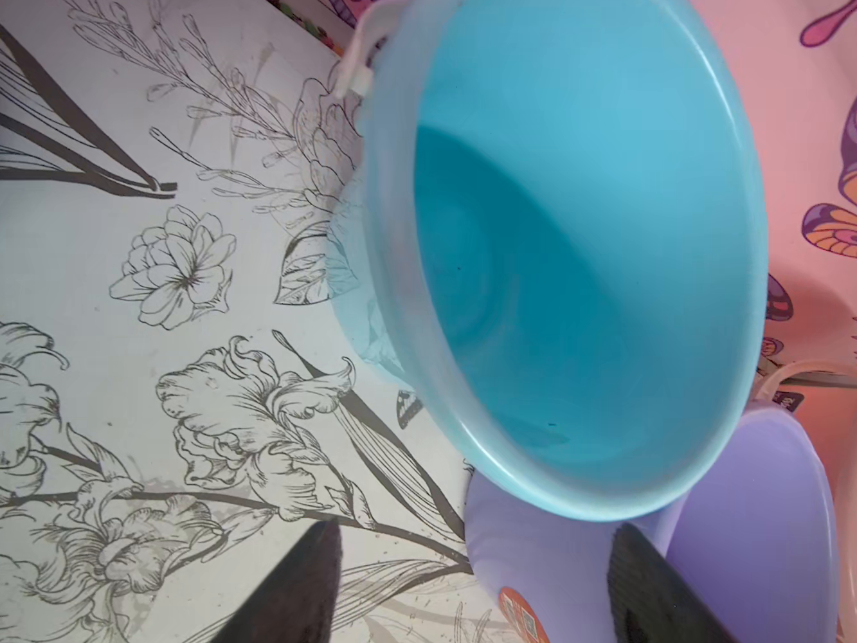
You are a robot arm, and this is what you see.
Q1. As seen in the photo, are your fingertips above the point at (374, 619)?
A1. Yes.

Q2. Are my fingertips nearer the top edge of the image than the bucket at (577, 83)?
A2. No.

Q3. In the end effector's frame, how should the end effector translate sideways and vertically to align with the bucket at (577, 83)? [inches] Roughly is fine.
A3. It's 2 inches to the right and 3 inches up in the gripper's frame.

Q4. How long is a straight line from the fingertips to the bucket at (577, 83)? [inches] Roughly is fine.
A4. That's about 7 inches.

